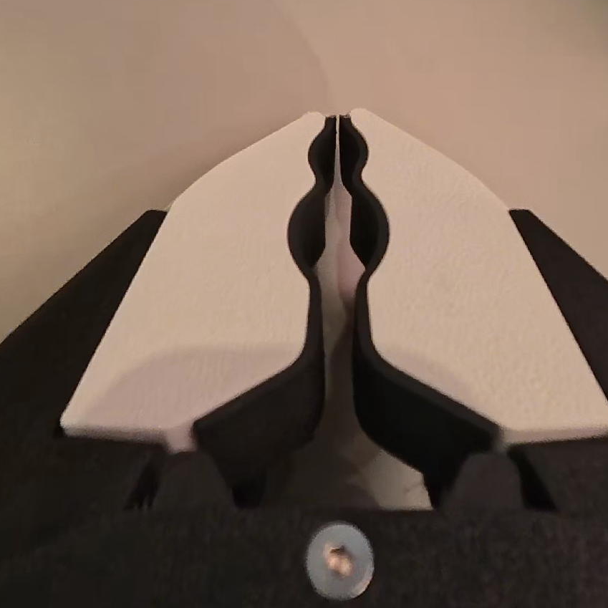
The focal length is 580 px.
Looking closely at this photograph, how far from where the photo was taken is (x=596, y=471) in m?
0.064

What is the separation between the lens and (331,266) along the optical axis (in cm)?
14.5

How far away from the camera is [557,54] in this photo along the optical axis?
166 millimetres

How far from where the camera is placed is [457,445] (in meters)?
0.072

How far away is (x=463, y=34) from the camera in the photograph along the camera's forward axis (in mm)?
156

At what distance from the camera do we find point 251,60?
13.8 centimetres

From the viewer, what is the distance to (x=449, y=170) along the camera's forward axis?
10.0 cm

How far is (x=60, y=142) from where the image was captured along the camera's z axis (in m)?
0.127

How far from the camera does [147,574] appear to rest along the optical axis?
5.7cm
